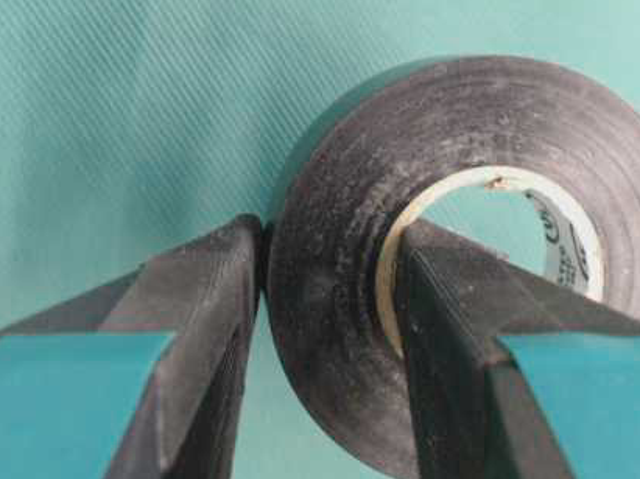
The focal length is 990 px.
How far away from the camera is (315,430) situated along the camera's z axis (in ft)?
0.716

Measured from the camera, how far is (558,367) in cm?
8.4

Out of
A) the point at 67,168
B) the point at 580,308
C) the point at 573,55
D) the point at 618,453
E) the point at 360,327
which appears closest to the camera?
the point at 618,453

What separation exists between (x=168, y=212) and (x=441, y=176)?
77mm

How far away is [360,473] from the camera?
22.2cm

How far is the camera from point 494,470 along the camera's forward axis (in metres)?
0.084

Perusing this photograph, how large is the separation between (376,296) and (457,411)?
0.143ft

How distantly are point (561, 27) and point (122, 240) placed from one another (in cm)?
10.6

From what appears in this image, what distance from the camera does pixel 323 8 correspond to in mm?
203

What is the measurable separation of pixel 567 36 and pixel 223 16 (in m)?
0.077

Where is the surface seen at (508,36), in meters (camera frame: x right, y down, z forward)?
(0.041, -0.044, 0.215)

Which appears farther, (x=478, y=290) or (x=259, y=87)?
(x=259, y=87)

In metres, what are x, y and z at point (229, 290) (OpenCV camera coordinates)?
(-0.012, 0.007, 0.133)

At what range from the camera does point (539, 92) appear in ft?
0.465

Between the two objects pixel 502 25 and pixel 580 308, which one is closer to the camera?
pixel 580 308

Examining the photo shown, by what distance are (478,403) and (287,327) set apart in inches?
2.26

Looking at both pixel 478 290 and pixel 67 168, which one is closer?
pixel 478 290

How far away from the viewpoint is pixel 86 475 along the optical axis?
76 millimetres

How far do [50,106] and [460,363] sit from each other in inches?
4.73

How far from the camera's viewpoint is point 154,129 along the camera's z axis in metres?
0.197

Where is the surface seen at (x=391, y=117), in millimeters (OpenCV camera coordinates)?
(10, -17, 140)

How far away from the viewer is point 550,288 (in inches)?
4.66

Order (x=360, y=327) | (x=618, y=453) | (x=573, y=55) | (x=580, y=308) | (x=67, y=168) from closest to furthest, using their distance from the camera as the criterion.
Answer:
(x=618, y=453), (x=580, y=308), (x=360, y=327), (x=67, y=168), (x=573, y=55)
